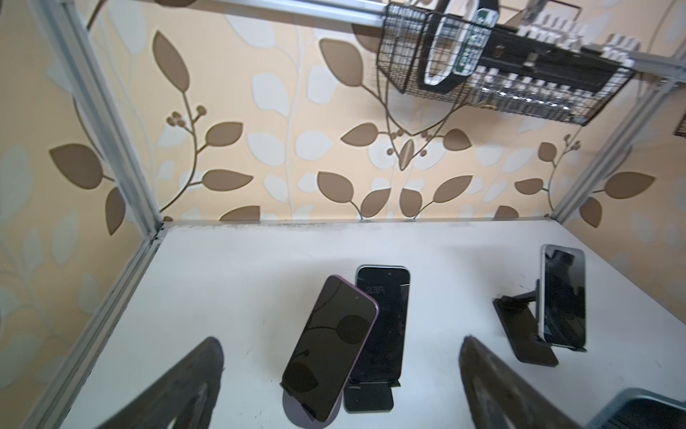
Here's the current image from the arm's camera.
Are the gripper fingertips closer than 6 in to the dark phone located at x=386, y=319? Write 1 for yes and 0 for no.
0
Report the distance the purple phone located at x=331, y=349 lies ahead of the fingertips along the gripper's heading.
Roughly 11.8 cm.
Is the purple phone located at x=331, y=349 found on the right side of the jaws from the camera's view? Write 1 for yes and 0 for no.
0
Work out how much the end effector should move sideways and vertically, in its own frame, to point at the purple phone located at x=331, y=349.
Left by 1.3 cm, down by 16.8 cm.
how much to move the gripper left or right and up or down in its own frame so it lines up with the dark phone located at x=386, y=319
Right by 5.7 cm, down by 16.5 cm.
